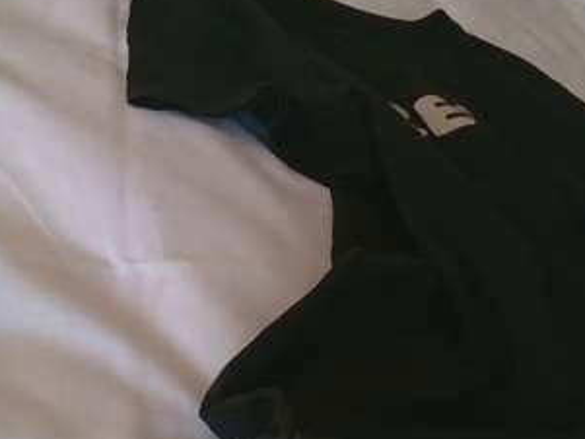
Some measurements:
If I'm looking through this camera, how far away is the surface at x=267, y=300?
Looks like 31.5 centimetres.
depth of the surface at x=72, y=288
Approximately 28.5 centimetres.
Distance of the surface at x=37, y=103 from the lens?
Somewhere near 38.0 centimetres.
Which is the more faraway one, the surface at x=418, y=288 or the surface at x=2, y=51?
The surface at x=2, y=51, it's more distant.
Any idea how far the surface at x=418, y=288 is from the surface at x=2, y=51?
Estimated: 26.0 centimetres.
